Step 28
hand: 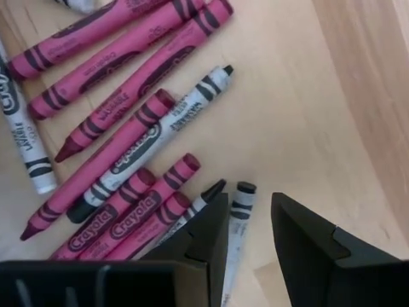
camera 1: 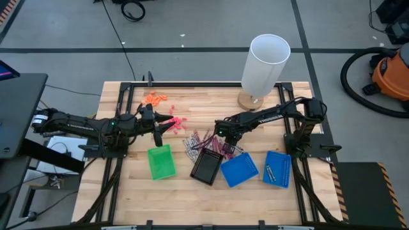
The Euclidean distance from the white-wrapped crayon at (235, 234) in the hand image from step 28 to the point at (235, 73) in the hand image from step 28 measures 0.07 meters.
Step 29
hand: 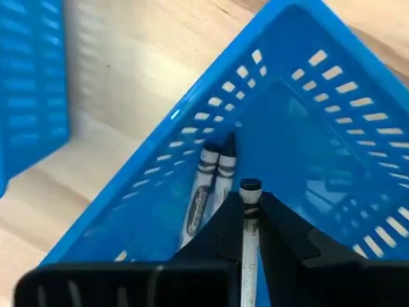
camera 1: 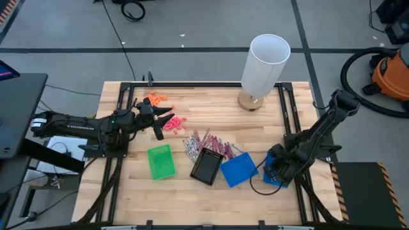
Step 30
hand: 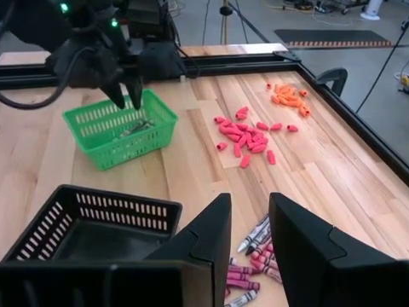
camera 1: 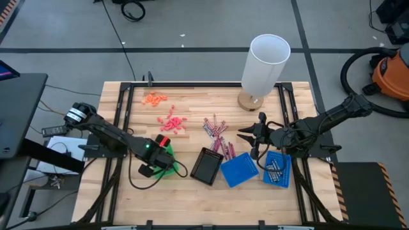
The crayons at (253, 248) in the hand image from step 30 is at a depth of 0.34 meters.
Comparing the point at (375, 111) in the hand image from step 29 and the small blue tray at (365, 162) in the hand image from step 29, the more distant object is the small blue tray at (365, 162) in the hand image from step 29.
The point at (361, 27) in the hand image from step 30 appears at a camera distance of 3.50 meters.
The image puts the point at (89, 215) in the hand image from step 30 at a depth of 0.37 meters.
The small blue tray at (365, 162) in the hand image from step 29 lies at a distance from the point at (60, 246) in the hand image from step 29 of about 0.13 meters.
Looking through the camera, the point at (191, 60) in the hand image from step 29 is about 0.14 meters away.
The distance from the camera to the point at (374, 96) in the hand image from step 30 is 2.26 meters.
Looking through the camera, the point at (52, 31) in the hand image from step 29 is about 0.13 meters away.
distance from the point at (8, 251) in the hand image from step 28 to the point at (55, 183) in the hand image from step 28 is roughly 0.04 meters
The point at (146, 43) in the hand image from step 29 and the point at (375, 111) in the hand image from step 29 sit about 0.11 meters from each other.
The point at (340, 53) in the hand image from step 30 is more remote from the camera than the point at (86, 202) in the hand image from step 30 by 2.47 meters.
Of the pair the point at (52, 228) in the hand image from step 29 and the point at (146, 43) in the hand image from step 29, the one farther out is the point at (52, 228) in the hand image from step 29.
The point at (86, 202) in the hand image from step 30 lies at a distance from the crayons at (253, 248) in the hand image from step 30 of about 0.22 meters.
